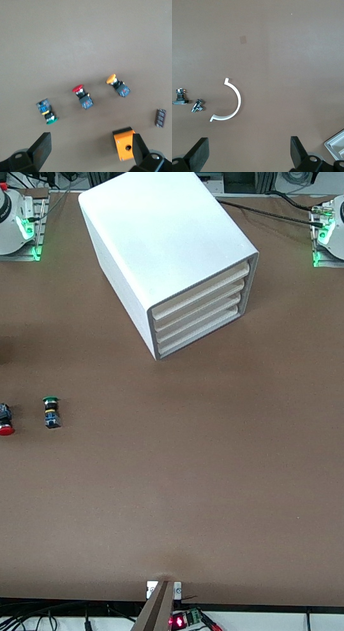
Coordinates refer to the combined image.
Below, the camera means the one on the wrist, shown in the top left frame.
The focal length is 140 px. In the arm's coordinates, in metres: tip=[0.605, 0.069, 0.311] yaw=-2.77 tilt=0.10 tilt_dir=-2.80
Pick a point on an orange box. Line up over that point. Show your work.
Orange box: pixel (122, 144)
Spot straight below the gripper: (89, 94)
Offset right in the image ≈ 0.106 m
Offset up in the image ≈ -0.165 m
Image right, in the arm's axes = (cos(yaw), sin(yaw)) = (cos(-2.77), sin(-2.77)) = (-0.932, -0.363)
Image up, in the arm's axes = (-sin(yaw), cos(yaw)) = (0.363, -0.932)
Move = offset right * image right + offset up * image up = 0.106 * (-0.932, -0.363) + (-0.165) * (0.363, -0.932) = (-0.159, 0.115) m
New position = tip + move = (0.605, 0.069) + (-0.159, 0.115) = (0.446, 0.184) m
Length of the move = sqrt((-0.159)^2 + 0.115^2) = 0.196 m
Lined up before moving (within 0.02 m)? 0.196 >= 0.02, so no
